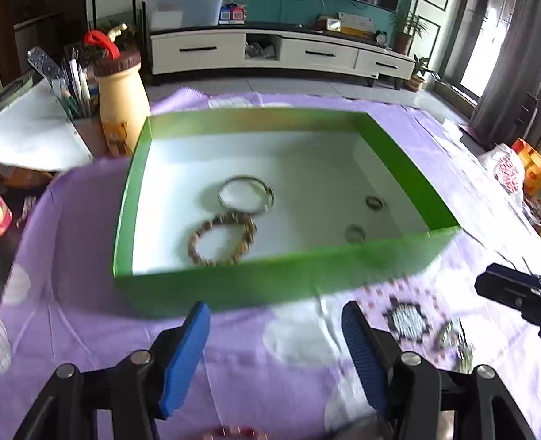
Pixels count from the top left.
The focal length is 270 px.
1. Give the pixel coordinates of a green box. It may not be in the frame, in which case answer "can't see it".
(257,284)
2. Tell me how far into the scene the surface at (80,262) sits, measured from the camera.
0.217 m.
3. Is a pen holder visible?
Yes.
